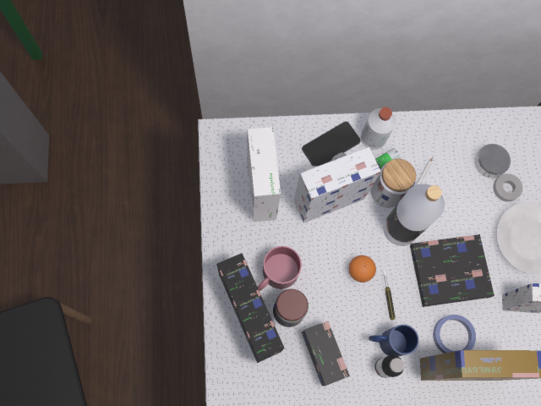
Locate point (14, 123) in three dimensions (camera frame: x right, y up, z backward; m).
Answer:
(-0.875, 0.271, -2.219)

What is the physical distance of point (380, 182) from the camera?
5.041 feet

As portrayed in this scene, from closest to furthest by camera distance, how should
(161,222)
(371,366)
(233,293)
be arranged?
1. (233,293)
2. (371,366)
3. (161,222)

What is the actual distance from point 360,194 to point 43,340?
1.072m

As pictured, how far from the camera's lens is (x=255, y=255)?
5.252 feet

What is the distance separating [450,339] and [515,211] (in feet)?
1.212

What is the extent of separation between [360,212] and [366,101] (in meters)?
0.568

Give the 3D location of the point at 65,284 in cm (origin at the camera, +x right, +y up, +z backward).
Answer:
(-77.8, -31.0, -246.2)

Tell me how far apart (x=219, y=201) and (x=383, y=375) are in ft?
1.887

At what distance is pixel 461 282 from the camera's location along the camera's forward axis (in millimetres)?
1570

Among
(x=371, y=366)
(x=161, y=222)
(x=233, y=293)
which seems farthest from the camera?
(x=161, y=222)

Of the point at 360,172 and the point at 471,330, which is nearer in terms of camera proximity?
the point at 360,172

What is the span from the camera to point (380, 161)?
164.6 cm

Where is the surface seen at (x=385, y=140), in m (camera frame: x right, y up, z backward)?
(0.294, 0.158, -1.650)

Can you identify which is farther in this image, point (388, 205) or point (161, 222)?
point (161, 222)

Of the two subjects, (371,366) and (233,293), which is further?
(371,366)

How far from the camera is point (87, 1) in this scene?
9.209 feet

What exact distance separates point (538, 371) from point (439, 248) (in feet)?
1.376

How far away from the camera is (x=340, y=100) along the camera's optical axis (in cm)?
205.8

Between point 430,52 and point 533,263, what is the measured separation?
63.2cm

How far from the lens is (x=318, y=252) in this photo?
160.9 cm

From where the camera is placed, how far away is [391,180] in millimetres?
1515

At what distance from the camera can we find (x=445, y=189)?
1666 millimetres
